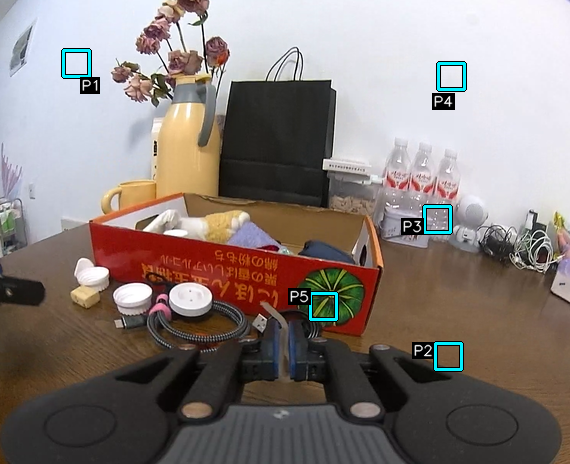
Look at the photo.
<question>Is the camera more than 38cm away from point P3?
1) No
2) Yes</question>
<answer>2</answer>
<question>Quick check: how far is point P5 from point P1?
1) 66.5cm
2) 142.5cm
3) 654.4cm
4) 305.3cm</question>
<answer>2</answer>
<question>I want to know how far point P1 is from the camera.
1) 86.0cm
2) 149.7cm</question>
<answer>1</answer>
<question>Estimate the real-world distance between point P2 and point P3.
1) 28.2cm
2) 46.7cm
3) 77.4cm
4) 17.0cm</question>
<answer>2</answer>
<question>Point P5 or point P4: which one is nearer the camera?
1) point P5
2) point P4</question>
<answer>1</answer>
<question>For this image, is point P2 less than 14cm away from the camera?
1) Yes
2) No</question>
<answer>2</answer>
